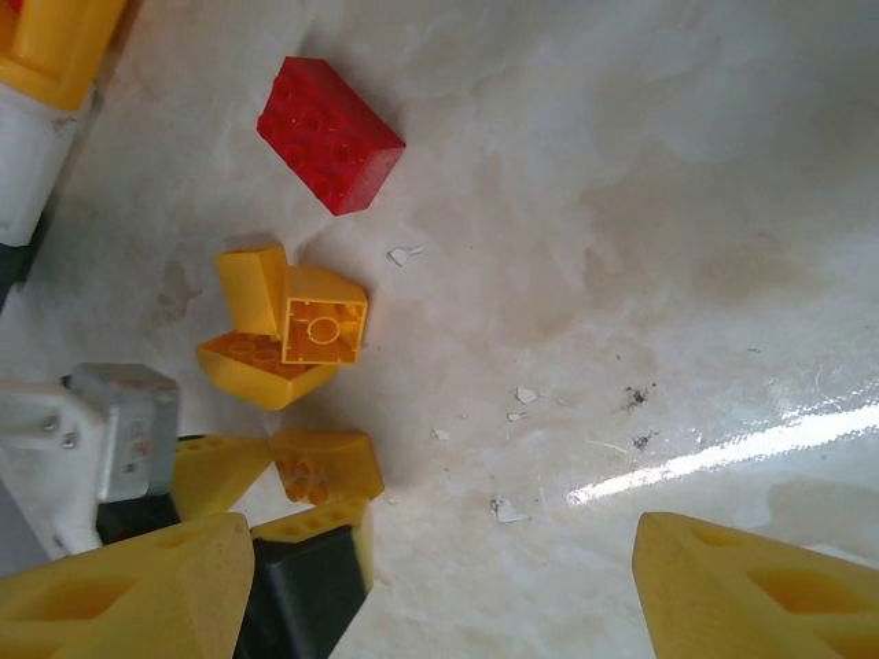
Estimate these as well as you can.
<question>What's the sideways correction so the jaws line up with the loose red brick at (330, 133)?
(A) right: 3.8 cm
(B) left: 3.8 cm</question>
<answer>B</answer>
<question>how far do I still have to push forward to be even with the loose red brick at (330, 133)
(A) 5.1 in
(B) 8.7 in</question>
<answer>A</answer>
